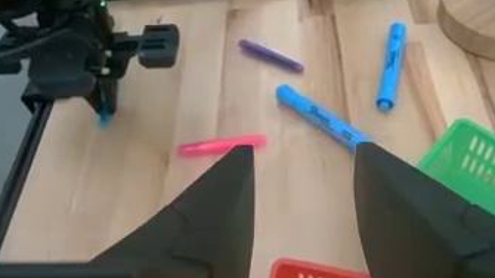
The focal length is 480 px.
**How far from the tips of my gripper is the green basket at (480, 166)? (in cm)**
36.0

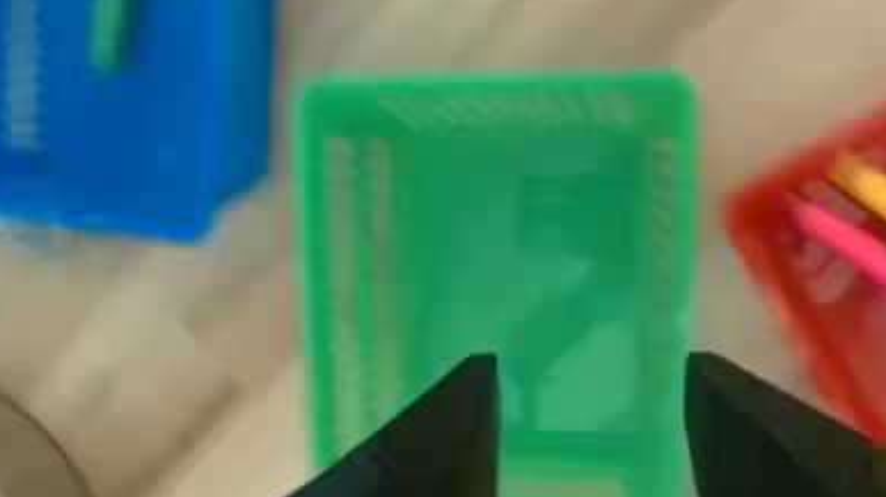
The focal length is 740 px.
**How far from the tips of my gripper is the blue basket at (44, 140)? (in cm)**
26.4

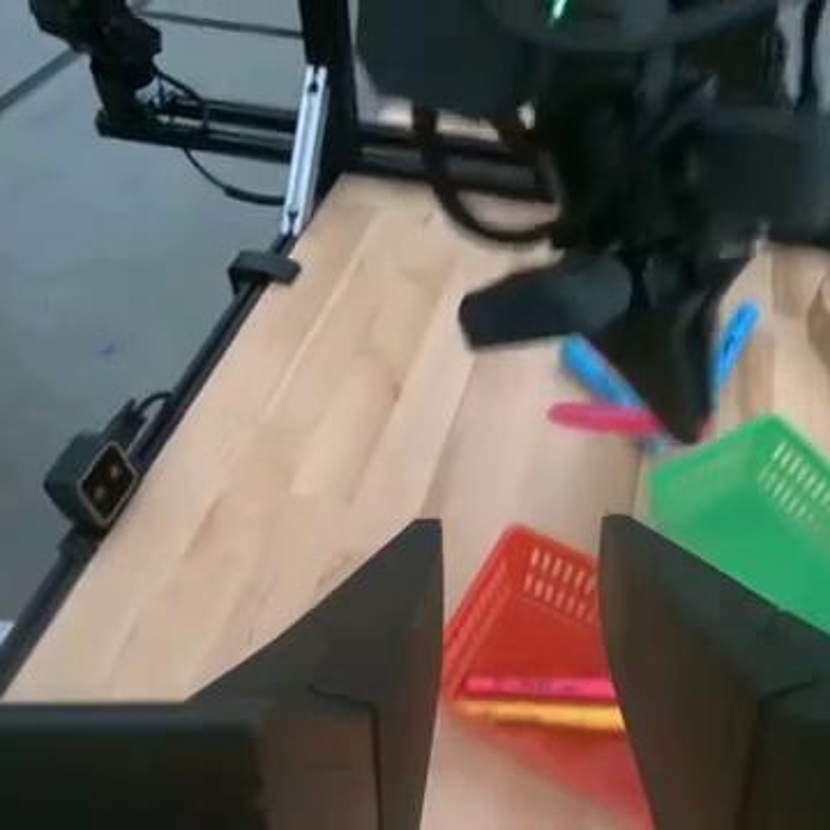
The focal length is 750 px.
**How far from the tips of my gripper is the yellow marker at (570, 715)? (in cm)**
33.2

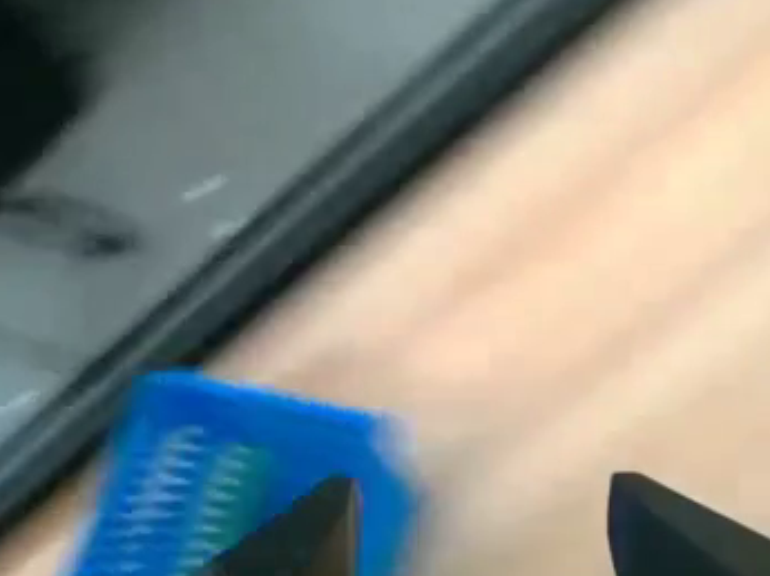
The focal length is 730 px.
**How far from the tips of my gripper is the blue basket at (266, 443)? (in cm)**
20.5

